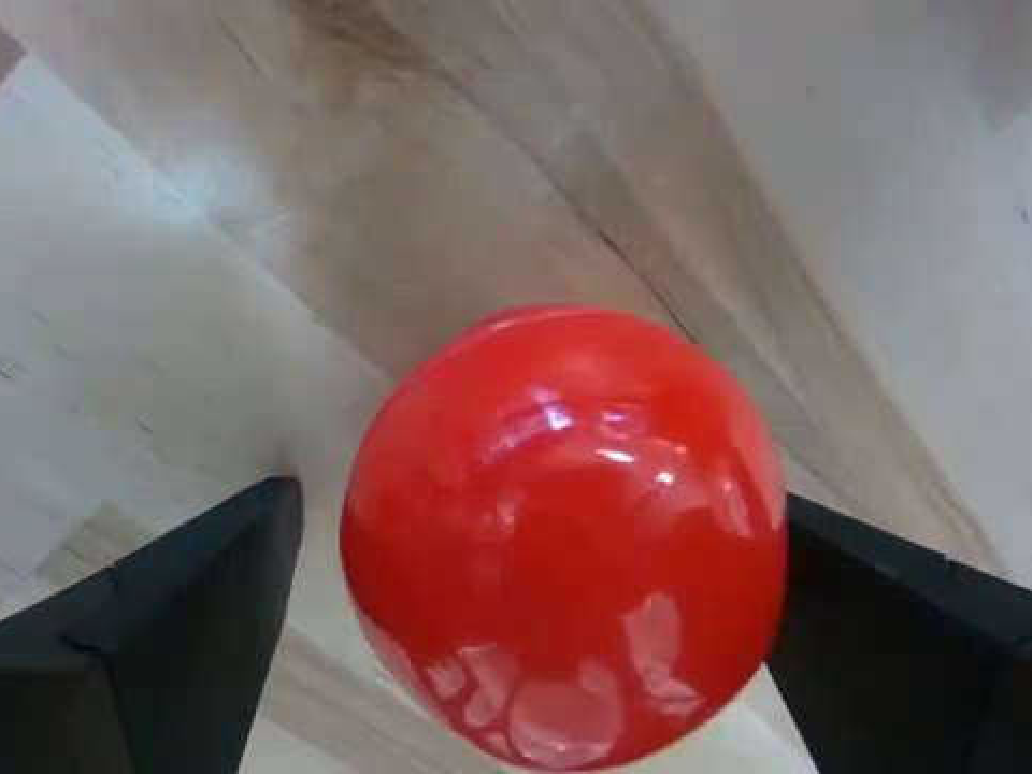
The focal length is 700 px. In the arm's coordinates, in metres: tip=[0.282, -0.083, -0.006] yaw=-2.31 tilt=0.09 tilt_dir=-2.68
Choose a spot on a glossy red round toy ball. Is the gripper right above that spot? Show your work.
Glossy red round toy ball: at (564, 534)
Spot straight below the gripper: (527, 507)
Gap right in the picture ≈ -0.003 m
Gap up in the picture ≈ 0.019 m (measured parallel to the ground, though from here the point appears below the landing spot)
Picture right, in the arm's axes = (cos(yaw), sin(yaw)) = (cos(-2.31), sin(-2.31)) = (-0.674, -0.739)
Picture up, in the arm's axes = (-sin(yaw), cos(yaw)) = (0.739, -0.674)
Move = gap right × picture right + gap up × picture up = -0.003 × (-0.674, -0.739) + 0.019 × (0.739, -0.674) = (0.016, -0.011) m
Target = tip + move = (0.282, -0.083) + (0.016, -0.011) = (0.298, -0.094) m
Distance to move = √(0.016² + (-0.011)²) = 0.019 m
Lined up (within 0.02 m)? 0.019 < 0.02, so yes
